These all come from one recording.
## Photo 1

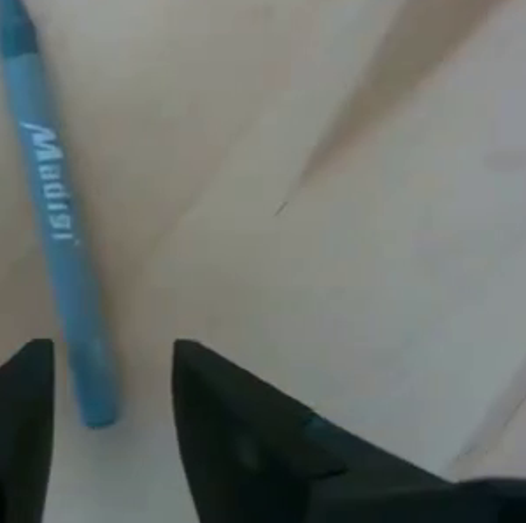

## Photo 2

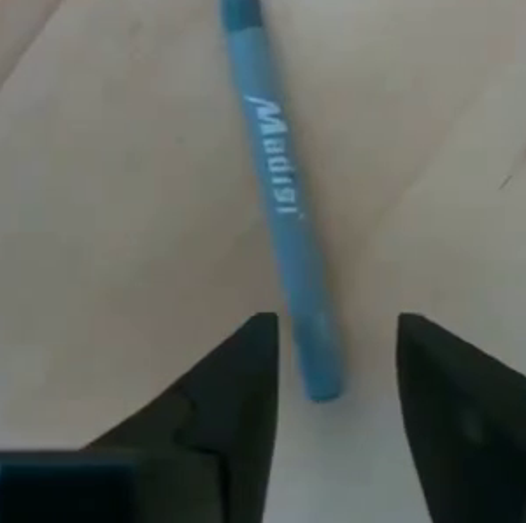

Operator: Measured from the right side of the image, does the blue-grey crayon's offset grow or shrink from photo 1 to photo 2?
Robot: shrink
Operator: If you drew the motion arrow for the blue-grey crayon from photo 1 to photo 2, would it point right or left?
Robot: right
